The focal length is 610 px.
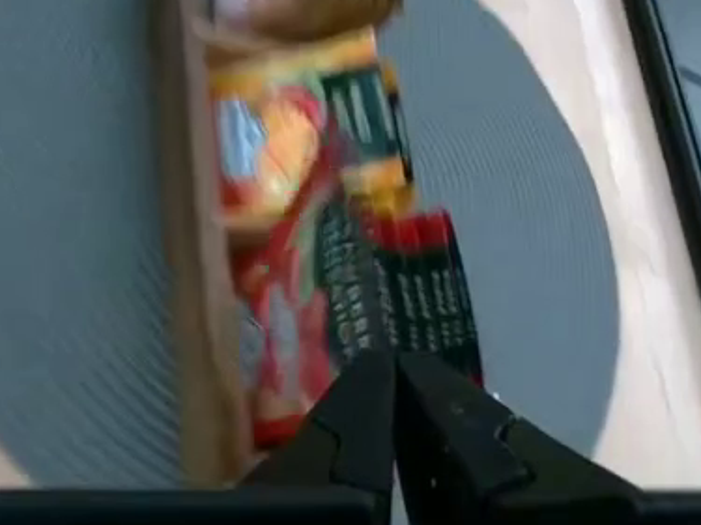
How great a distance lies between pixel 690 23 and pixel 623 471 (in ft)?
9.069

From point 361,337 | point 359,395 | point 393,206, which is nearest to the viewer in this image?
point 359,395

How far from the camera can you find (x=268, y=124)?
0.223 metres

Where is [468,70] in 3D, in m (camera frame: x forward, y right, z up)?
(0.376, 0.072, 0.118)

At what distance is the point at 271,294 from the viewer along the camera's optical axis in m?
0.195

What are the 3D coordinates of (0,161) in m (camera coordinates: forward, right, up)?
(0.219, -0.129, 0.037)

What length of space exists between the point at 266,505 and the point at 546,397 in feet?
1.000

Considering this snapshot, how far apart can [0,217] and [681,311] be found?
39.2 centimetres

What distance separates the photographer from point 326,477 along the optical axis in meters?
0.061

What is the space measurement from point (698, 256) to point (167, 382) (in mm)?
375

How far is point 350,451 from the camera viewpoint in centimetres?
6.7

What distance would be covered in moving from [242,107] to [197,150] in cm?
2.7

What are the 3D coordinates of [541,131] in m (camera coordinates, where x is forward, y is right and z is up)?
(0.392, 0.121, 0.084)

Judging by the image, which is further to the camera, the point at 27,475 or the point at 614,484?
the point at 27,475

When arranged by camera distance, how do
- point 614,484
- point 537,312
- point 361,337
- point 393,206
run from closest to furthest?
point 614,484
point 361,337
point 393,206
point 537,312

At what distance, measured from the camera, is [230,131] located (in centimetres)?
21.9

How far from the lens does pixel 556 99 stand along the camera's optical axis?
1.359 feet

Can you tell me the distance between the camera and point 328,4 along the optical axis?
234mm

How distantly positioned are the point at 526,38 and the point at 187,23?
276 millimetres

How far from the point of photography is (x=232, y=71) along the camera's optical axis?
0.756 feet

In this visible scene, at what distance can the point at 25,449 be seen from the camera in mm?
193

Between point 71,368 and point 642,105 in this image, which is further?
point 642,105

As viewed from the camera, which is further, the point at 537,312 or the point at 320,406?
the point at 537,312
